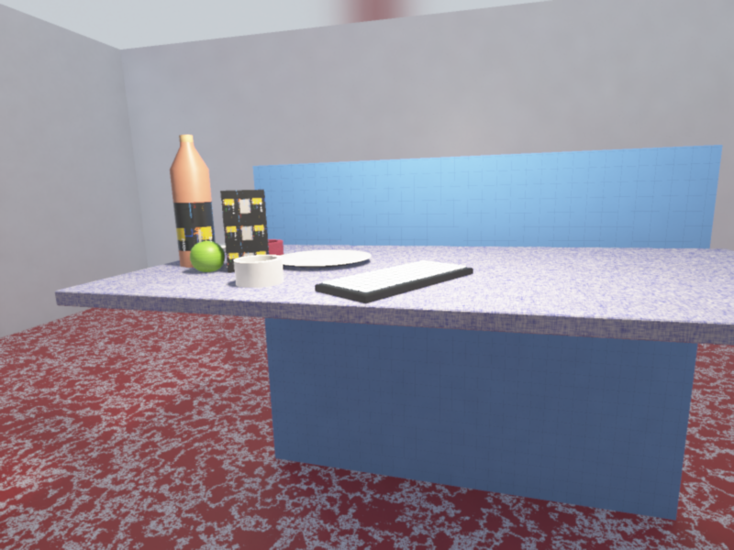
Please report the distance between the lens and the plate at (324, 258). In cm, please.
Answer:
around 111.8 centimeters
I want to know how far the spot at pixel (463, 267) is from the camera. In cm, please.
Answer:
around 88.6 centimeters
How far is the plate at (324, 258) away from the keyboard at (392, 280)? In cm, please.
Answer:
around 37.8 centimeters
